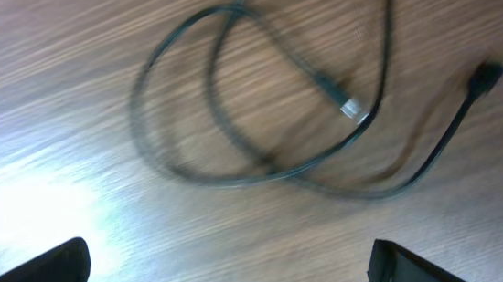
The plug at 487,74: offset from the fingertips, in the hand frame in centimetres? 13.1 right, 4.1 up, 8.2 forward
